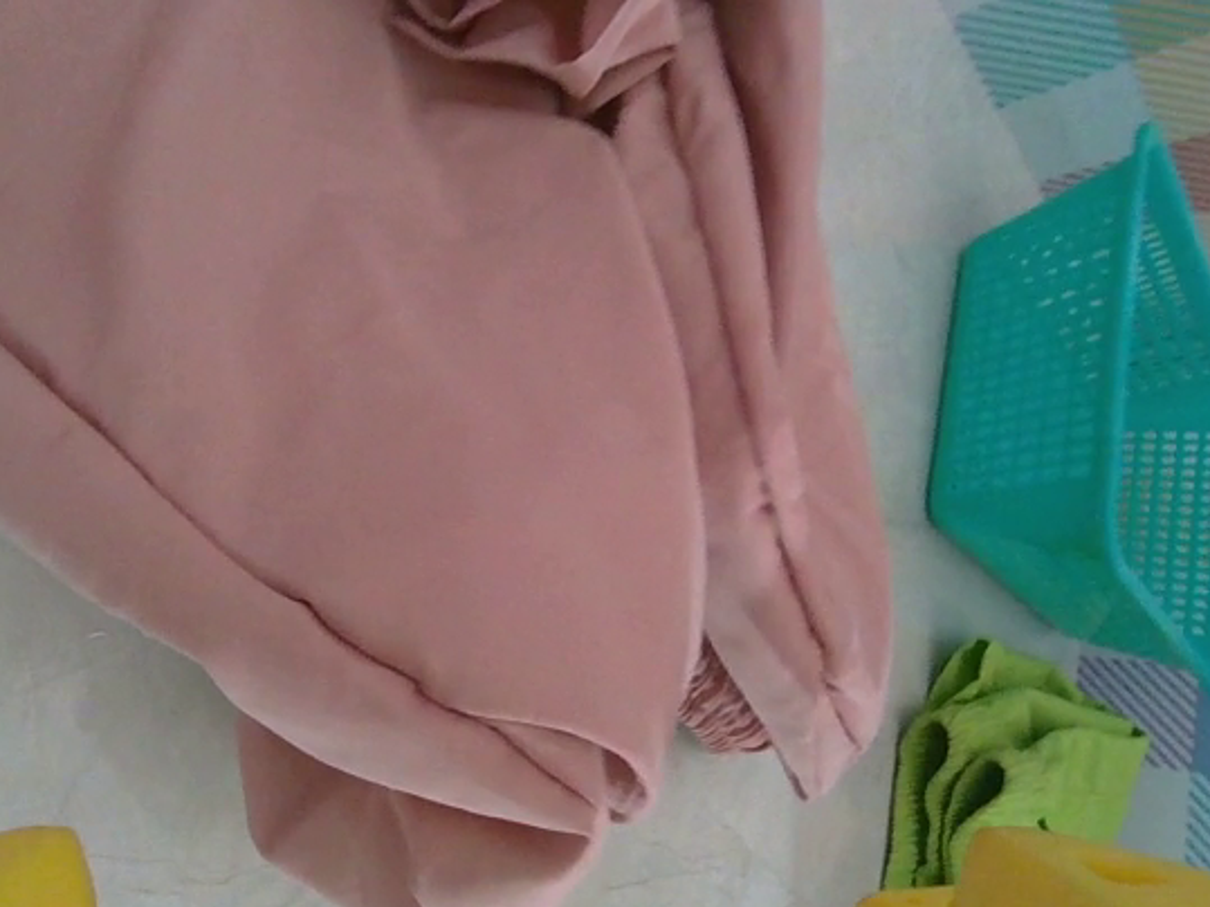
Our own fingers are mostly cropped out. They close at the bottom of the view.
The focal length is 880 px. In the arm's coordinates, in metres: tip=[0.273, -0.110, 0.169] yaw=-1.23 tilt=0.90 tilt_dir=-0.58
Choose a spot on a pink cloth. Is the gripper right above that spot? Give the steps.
Pink cloth: at (328, 405)
Going straight down, the gripper lands at: (53, 719)
Error right in the image ≈ 0.041 m
Error up in the image ≈ 0.070 m
Image right, in the arm's axes = (cos(yaw), sin(yaw)) = (cos(-1.23), sin(-1.23)) = (0.334, -0.942)
Image up, in the arm's axes = (-sin(yaw), cos(yaw)) = (0.942, 0.334)
Move = error right · image right + error up · image up = 0.041 · (0.334, -0.942) + 0.070 · (0.942, 0.334) = (0.080, -0.015) m
Goal = tip + move = (0.273, -0.110) + (0.080, -0.015) = (0.353, -0.125) m
Distance to move = √(0.080² + (-0.015)²) = 0.081 m
Lined up (within 0.02 m)? 0.081 ≥ 0.02, so no
